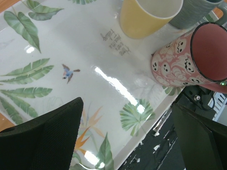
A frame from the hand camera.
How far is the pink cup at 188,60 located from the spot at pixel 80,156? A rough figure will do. 23 cm
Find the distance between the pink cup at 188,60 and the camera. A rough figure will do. 20 cm
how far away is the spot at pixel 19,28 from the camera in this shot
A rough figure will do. 27 cm
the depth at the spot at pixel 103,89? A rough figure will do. 28 cm
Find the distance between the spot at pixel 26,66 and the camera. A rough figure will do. 26 cm
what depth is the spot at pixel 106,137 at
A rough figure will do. 28 cm
